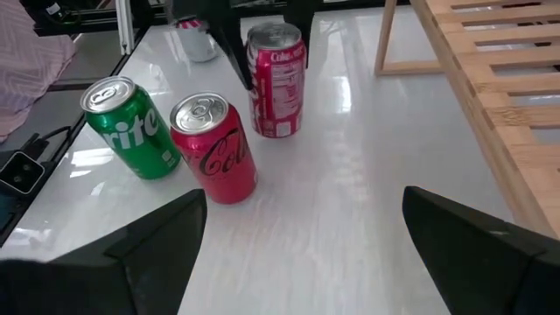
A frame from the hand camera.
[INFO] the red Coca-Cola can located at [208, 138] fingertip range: 15.6 cm
